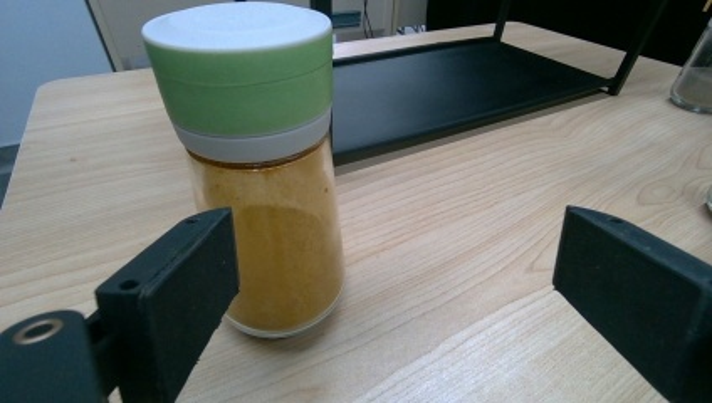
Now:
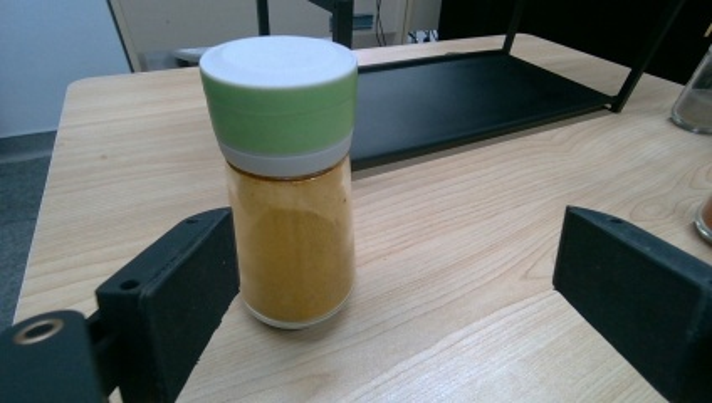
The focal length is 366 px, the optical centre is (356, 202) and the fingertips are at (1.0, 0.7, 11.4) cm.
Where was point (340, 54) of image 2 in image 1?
[309, 17]
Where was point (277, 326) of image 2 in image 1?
[259, 336]
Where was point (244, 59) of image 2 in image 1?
[194, 23]
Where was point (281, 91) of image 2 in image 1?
[235, 55]
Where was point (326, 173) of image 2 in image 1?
[302, 158]
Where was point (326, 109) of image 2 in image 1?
[294, 79]
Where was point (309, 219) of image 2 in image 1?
[286, 212]
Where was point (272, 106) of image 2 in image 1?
[228, 75]
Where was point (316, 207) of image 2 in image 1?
[293, 198]
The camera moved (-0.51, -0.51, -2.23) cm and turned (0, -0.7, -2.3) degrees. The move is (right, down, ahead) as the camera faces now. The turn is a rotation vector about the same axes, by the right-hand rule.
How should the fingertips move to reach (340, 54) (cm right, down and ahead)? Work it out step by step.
Match in image 1: (309, 17)
Lens distortion: small
With the camera's turn undone = (309, 17) rotated by (0, 0.7, 2.3) degrees = (321, 16)
Disparity in y = 16 − 54 = -38 px
Pixels from centre = 16 − 202 = -186 px
Depth = (focal length × move down − pixels from centre × move ahead) ÷ disparity = (366 × (-0.51) − (-186) × (-2.23)) ÷ (-38) = (-186.66 − 414.78) ÷ (-38) = -601.44 ÷ (-38) = 15.8 cm
Right of the camera = (x − centre x) × depth ÷ focal length = (340 − 356) × 15.8 ÷ 366 = -0.7 cm
Down from the camera = (y − centre y) × depth ÷ focal length = (54 − 202) × 15.8 ÷ 366 = -6.4 cm
Offset = (right, down, depth) − fingertips = (-0.7, -6.4, 15.8) − (1.0, 0.7, 11.4) = (-1.7, -7.1, 4.4) cm
Between the fingers? no
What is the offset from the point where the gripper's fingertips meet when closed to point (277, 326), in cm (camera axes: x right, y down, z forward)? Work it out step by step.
Match in image 1: (259, 336)
Lens distortion: small
With the camera's turn undone = (259, 336) rotated by (0, 0.7, 2.3) degrees = (258, 332)
Disparity in x = 258 − 277 = -19 px
Pixels from centre = 258 − 356 = -98 px
Depth = (focal length × move right − pixels from centre × move ahead) ÷ disparity = (366 × (-0.51) − (-98) × (-2.23)) ÷ (-19) = (-186.66 − 218.54) ÷ (-19) = -405.2 ÷ (-19) = 21.3 cm
Right of the camera = (x − centre x) × depth ÷ focal length = (277 − 356) × 21.3 ÷ 366 = -4.6 cm
Down from the camera = (y − centre y) × depth ÷ focal length = (326 − 202) × 21.3 ÷ 366 = 7.2 cm
Offset = (right, down, depth) − fingertips = (-4.6, 7.2, 21.3) − (1.0, 0.7, 11.4) = (-5.6, 6.5, 9.9) cm
Between the fingers? no
